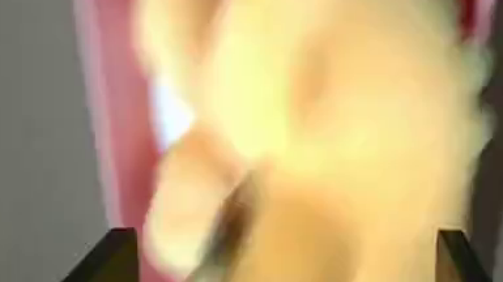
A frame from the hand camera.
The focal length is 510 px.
the dolls at 328,92 distance along gripper axis = 6 cm
jaw alignment to the dolls at 328,92 = 1 cm to the right, 4 cm up
